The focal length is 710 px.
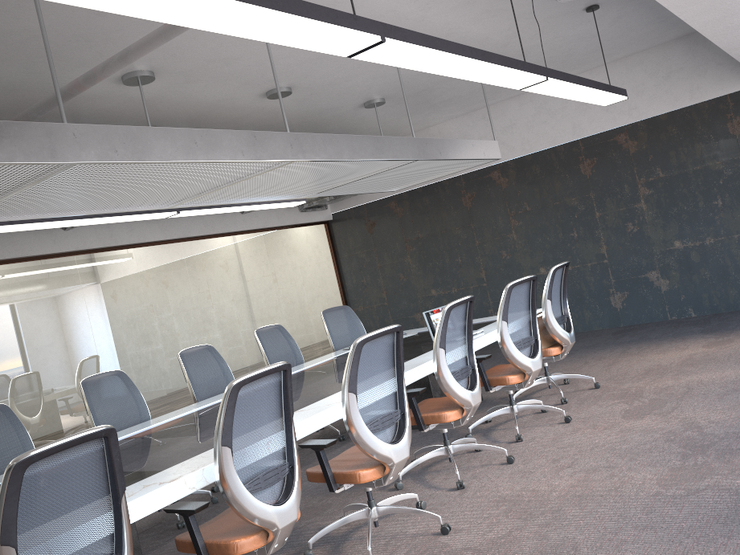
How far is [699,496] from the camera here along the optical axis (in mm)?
3568

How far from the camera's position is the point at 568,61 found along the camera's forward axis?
8.42m

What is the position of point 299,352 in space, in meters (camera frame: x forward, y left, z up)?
(7.17, 0.71, -0.76)

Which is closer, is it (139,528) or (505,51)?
(139,528)

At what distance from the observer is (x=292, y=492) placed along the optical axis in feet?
10.6

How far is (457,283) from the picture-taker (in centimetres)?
1072

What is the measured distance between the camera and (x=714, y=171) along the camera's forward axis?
28.0ft

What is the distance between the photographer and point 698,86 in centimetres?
851

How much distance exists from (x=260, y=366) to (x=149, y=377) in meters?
1.87

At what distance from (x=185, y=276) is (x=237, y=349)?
127 centimetres

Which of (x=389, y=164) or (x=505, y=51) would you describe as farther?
(x=505, y=51)

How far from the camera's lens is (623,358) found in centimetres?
735

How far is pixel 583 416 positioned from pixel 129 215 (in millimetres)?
4347

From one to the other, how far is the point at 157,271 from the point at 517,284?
5.33 meters

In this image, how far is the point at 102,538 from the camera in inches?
102

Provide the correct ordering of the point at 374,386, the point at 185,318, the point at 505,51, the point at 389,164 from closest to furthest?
1. the point at 374,386
2. the point at 389,164
3. the point at 505,51
4. the point at 185,318

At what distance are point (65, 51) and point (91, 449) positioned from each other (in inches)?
127

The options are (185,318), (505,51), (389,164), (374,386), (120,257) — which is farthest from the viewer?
(185,318)

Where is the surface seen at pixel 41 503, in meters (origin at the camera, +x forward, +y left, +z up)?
(2.39, 1.10, -0.76)

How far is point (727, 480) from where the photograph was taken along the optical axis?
12.1 feet

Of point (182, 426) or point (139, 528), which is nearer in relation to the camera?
point (182, 426)

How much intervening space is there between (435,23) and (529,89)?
1.37 meters

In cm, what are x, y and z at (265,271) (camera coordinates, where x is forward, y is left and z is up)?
(1057, 155, 8)
